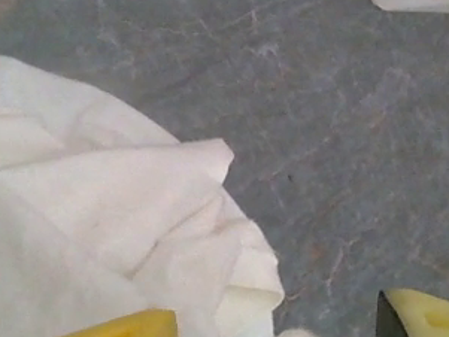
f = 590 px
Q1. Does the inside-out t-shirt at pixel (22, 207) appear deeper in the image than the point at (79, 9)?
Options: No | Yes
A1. No

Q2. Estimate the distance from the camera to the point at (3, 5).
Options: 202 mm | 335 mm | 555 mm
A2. 335 mm

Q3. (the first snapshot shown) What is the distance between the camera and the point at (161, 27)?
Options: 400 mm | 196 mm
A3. 400 mm

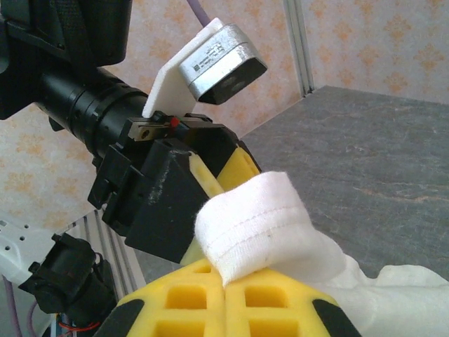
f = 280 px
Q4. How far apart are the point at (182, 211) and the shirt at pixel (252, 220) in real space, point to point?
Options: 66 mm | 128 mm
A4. 66 mm

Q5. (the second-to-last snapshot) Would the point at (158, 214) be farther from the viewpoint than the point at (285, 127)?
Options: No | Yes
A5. No

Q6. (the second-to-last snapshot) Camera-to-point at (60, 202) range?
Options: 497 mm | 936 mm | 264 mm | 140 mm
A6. 264 mm

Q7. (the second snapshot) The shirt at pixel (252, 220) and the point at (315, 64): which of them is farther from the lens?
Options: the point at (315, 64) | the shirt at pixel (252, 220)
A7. the point at (315, 64)

